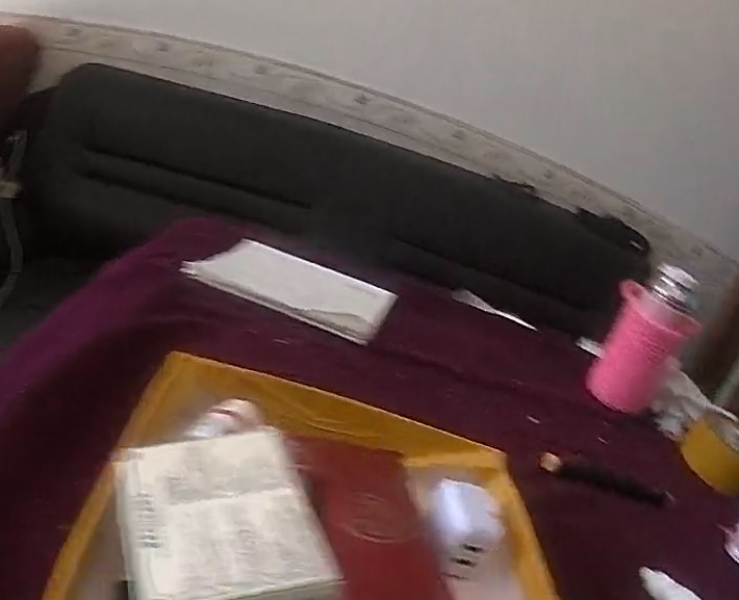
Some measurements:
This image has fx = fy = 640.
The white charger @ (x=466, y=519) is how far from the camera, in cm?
Roughly 32.6 cm
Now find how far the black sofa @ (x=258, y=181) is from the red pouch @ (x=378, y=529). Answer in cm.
Roughly 136.5 cm
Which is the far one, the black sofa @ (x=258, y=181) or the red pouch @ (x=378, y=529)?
The black sofa
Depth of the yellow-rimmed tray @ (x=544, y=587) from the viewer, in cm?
Roughly 29.4 cm
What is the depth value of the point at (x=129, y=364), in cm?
Roughly 41.4 cm
